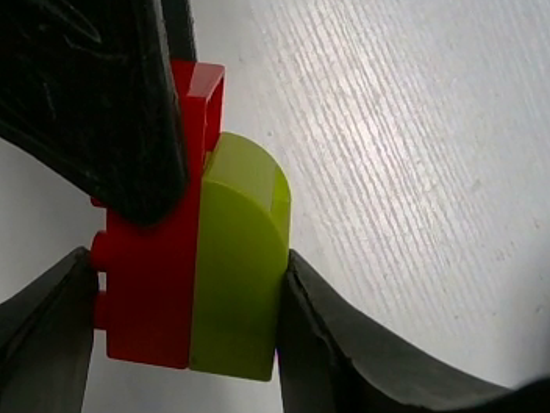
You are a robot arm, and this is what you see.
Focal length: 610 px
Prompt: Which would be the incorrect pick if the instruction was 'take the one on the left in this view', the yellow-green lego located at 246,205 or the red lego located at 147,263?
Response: the yellow-green lego

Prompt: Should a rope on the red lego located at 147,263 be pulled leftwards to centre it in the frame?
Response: no

